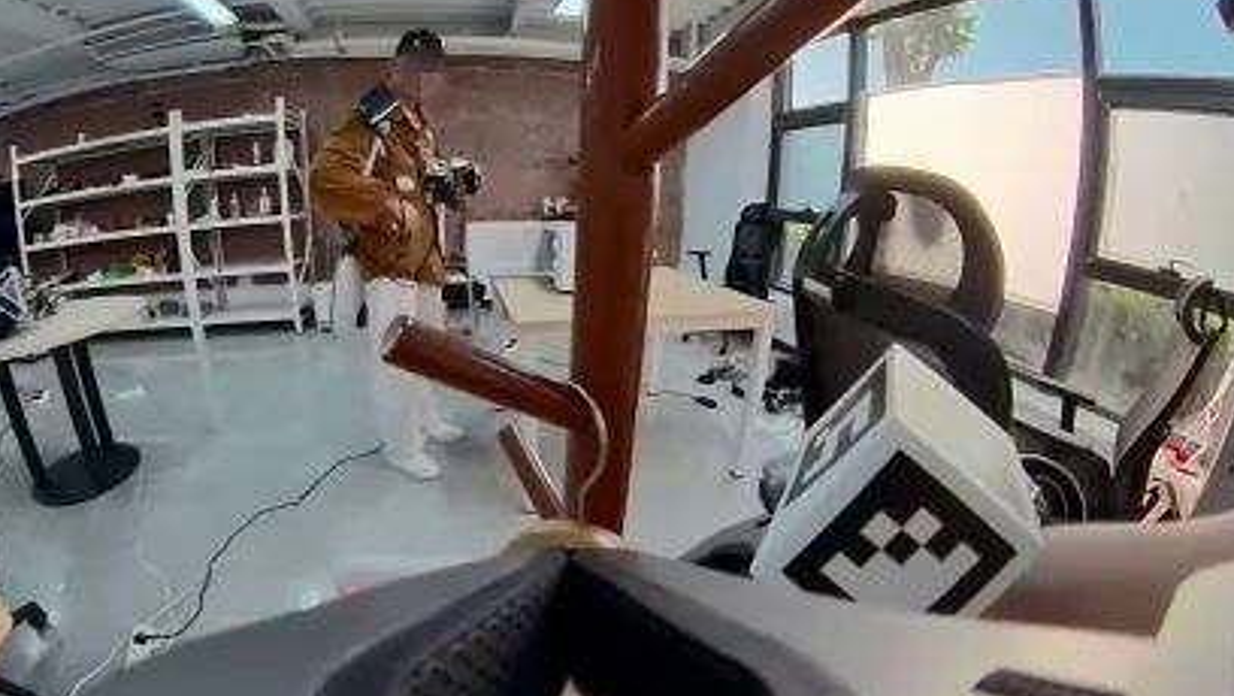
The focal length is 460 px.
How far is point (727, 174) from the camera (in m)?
4.363
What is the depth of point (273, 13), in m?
3.041
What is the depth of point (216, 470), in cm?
169.8
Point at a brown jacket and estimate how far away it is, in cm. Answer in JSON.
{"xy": [370, 198], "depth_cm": 137.5}
